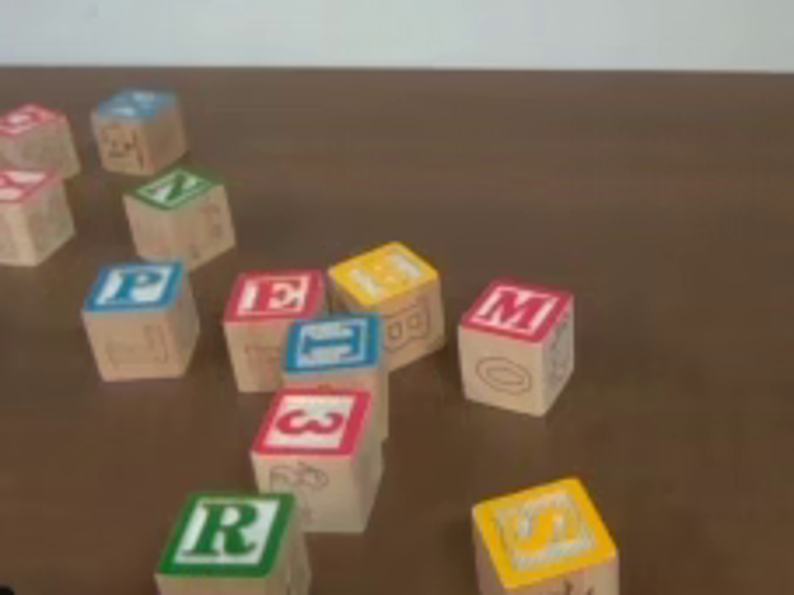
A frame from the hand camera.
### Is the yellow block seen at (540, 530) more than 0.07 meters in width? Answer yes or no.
no

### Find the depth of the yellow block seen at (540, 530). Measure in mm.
around 293 millimeters

